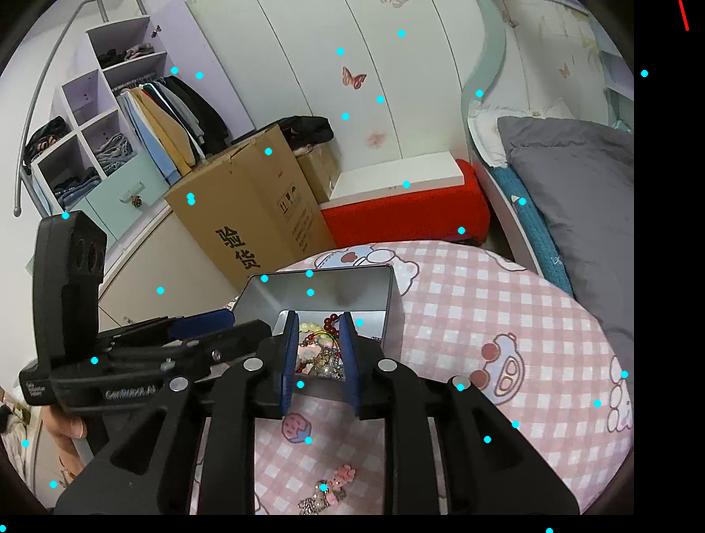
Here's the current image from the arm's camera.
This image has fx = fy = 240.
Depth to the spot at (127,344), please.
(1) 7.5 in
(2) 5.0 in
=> 2
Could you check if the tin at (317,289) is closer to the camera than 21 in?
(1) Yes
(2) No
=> 1
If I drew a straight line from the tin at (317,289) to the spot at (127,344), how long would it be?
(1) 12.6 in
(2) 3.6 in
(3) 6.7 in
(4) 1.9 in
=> 3
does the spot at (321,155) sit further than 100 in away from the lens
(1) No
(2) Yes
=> 1
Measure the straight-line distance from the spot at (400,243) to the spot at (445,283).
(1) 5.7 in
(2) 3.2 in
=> 2
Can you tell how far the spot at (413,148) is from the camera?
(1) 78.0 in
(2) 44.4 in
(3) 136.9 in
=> 2
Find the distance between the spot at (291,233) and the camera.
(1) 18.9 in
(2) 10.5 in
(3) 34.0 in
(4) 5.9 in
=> 3
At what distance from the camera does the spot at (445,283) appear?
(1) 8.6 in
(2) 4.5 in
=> 1
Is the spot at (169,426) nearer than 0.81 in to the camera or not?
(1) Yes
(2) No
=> 2
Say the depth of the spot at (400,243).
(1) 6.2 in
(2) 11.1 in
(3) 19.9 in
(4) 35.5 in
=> 2
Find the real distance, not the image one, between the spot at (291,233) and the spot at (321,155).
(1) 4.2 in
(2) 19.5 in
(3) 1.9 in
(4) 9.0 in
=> 2
